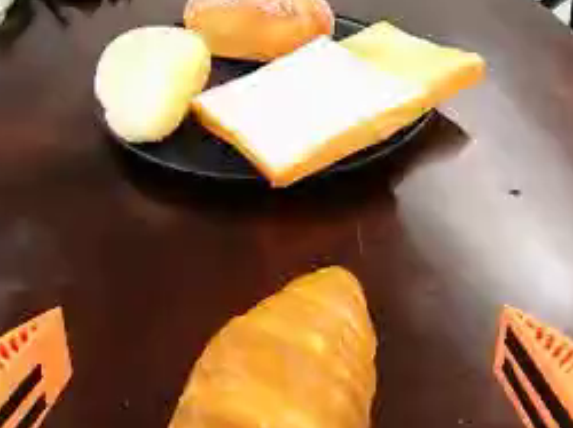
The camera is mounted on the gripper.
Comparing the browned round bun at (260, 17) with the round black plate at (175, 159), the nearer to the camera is the round black plate.
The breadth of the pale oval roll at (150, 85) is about 7.3 centimetres.
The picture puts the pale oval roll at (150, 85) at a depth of 34.8 centimetres.
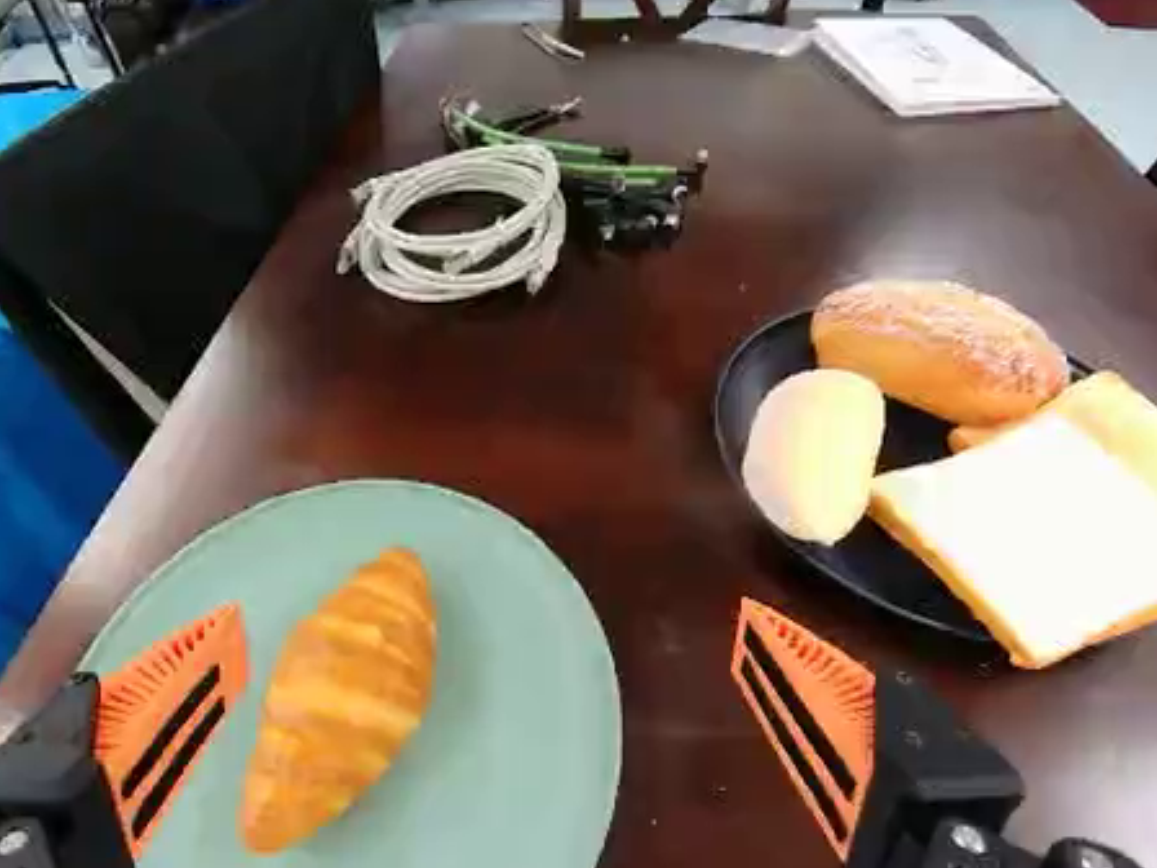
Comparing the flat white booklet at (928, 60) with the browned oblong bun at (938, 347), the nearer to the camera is the browned oblong bun.
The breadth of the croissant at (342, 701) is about 6.7 centimetres.
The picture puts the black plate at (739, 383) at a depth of 40.5 centimetres.
